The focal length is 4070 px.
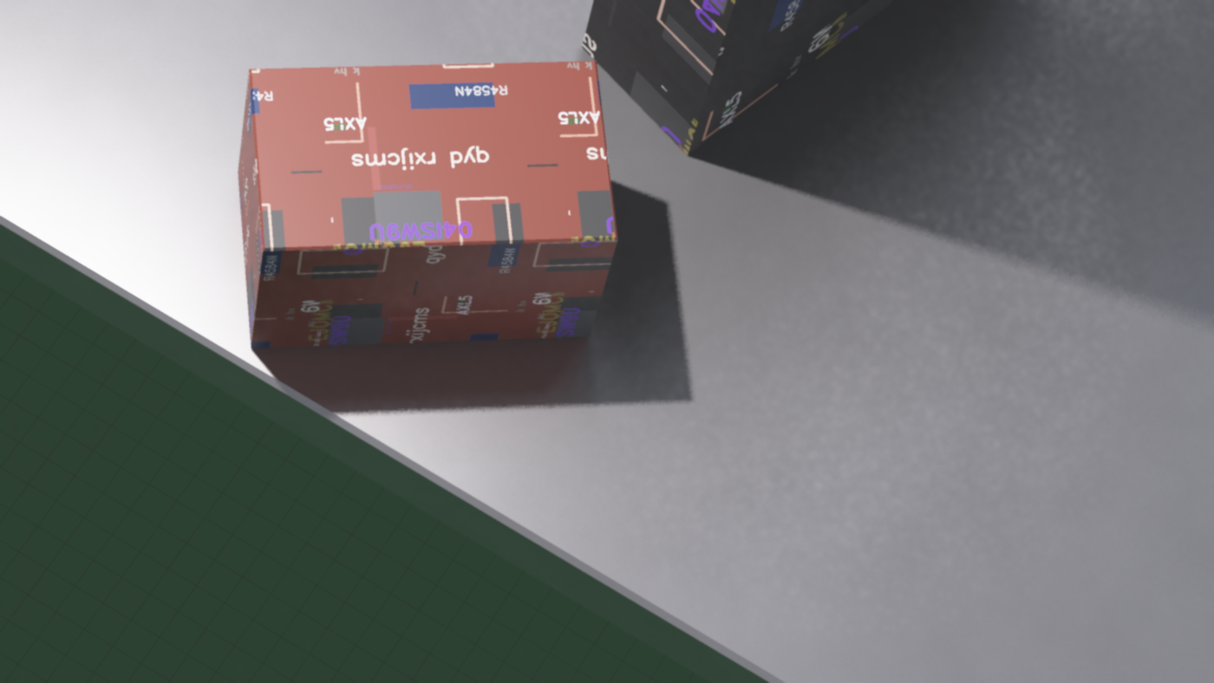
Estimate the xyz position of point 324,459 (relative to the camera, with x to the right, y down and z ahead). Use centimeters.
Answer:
(-16.2, 6.8, 233.9)

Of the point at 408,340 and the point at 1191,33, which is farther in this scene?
the point at 1191,33

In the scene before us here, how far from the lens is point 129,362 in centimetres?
235.0

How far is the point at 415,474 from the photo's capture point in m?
1.354

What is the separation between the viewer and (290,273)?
1315 mm

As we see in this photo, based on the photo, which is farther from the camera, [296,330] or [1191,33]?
[1191,33]

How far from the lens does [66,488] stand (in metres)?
2.310

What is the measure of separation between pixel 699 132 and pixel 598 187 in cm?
9.1

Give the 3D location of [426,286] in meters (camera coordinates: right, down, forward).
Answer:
(-0.059, -0.018, 1.334)

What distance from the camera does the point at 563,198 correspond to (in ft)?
4.335

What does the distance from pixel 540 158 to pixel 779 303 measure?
11.6 cm

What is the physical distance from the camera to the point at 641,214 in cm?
140.5

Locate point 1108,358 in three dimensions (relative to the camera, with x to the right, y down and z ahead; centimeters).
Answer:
(17.3, 0.6, 140.4)

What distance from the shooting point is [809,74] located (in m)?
1.439

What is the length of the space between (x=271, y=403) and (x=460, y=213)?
0.107 m

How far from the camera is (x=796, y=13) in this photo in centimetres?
138.3

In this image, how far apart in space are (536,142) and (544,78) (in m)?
0.024

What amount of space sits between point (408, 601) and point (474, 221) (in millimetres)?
1013

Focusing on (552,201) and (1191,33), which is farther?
(1191,33)

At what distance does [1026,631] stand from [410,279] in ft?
0.774

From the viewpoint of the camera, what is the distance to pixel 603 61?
1.424 metres
